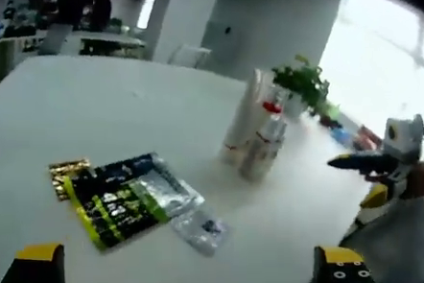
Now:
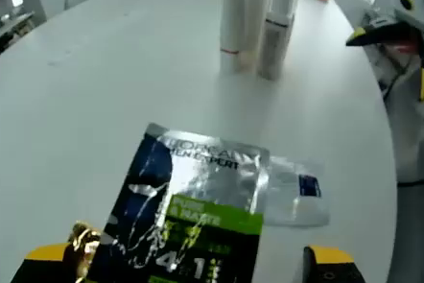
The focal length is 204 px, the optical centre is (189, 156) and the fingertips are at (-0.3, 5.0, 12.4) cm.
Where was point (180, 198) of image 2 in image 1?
[139, 185]
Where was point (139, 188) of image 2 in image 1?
[125, 168]
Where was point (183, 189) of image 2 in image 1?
[145, 183]
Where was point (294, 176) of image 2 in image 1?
[207, 218]
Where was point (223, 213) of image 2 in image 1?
[152, 203]
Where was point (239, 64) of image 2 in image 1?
[232, 158]
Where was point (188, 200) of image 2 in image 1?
[143, 187]
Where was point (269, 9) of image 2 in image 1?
[264, 126]
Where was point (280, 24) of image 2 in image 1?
[263, 138]
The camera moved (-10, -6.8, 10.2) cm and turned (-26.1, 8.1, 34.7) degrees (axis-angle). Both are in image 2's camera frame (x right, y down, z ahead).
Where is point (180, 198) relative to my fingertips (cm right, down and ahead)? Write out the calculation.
Same point in image 1: (139, 185)
Lens distortion: small
Corrected for the turn = (139, 185) rotated by (26.1, -8.1, -34.7) degrees = (107, 129)
Disparity in x = 107 - 180 = -73 px
Pixels from centre = 107 - 189 = -82 px
Depth = (focal length * move right - pixels from centre * move ahead) / disparity = (204 * (-10) - (-82) * 10.2) / (-73) = (-2040 - (-836.4)) / (-73) = -1203.6 / (-73) = 16.5 cm
Right of the camera = (x - centre x) * depth / focal length = (180 - 189) * 16.5 / 204 = -0.7 cm
Down from the camera = (y - centre y) * depth / focal length = (198 - 156) * 16.5 / 204 = 3.4 cm
Offset = (right, down, depth) - fingertips = (-0.7, 3.4, 16.5) - (-0.3, 5.0, 12.4) = (-0.4, -1.6, 4.1) cm
Between the fingers? no
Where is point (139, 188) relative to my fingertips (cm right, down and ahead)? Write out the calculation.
Same point in image 1: (125, 168)
Lens distortion: small
Corrected for the turn = (125, 168) rotated by (26.1, -8.1, -34.7) degrees = (81, 123)
Disparity in y = 123 - 188 = -65 px
Pixels from centre = 123 - 156 = -33 px
Depth = (focal length * move down - pixels from centre * move ahead) / disparity = (204 * (-6.8) - (-33) * 10.2) / (-65) = (-1387.2 - (-336.6)) / (-65) = -1050.6 / (-65) = 16.2 cm
Right of the camera = (x - centre x) * depth / focal length = (139 - 189) * 16.2 / 204 = -4.0 cm
Down from the camera = (y - centre y) * depth / focal length = (188 - 156) * 16.2 / 204 = 2.5 cm
Offset = (right, down, depth) - fingertips = (-4.0, 2.5, 16.2) - (-0.3, 5.0, 12.4) = (-3.7, -2.5, 3.8) cm
Between the fingers? no
